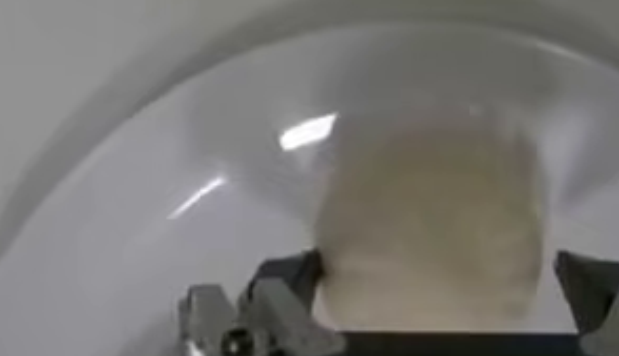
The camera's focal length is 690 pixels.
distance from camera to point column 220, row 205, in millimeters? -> 250 mm.
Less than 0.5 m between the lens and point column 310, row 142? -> Yes.
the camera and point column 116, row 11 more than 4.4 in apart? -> Yes.
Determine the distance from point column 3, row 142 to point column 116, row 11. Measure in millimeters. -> 61 mm.
